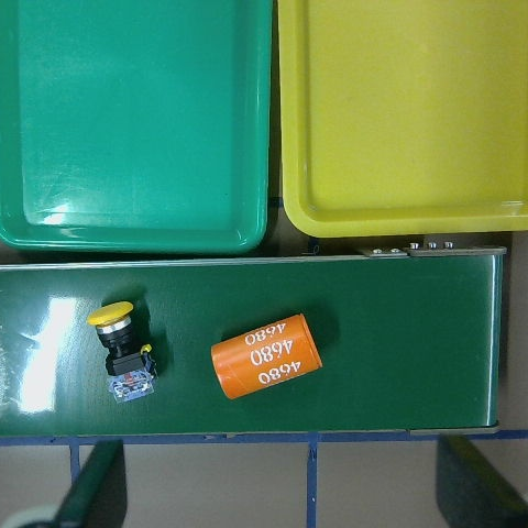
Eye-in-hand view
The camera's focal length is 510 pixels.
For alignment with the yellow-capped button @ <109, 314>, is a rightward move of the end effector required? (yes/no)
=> No.
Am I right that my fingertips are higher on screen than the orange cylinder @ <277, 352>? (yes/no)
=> No.
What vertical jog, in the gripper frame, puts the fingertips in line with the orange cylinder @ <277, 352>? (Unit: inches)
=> 1.6 down
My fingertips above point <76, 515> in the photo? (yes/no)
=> Yes.
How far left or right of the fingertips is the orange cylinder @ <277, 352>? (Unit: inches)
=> 0.7 to the right
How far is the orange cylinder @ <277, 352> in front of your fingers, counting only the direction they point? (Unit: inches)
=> 9.6
